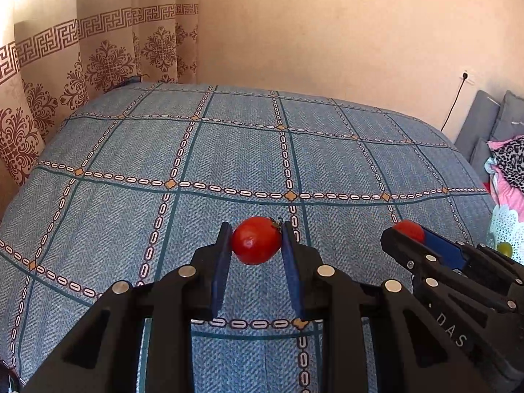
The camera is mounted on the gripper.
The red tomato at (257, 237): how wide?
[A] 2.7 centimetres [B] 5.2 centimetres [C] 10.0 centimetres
[A]
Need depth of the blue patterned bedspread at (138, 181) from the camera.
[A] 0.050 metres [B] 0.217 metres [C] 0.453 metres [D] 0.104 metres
[B]
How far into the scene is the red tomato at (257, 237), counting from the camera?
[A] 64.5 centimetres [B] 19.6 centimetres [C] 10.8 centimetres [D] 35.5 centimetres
[C]
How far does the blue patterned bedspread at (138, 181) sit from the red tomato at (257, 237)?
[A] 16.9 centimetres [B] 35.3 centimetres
[A]
